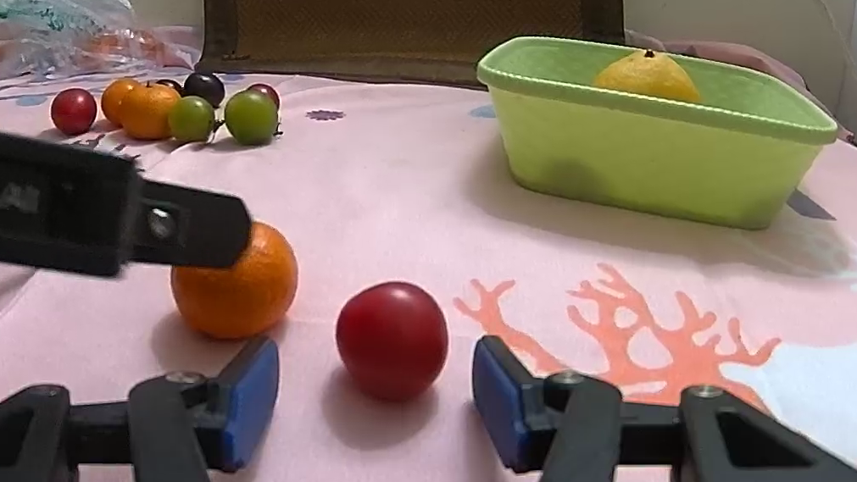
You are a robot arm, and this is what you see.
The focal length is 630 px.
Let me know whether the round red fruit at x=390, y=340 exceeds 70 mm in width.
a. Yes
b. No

b

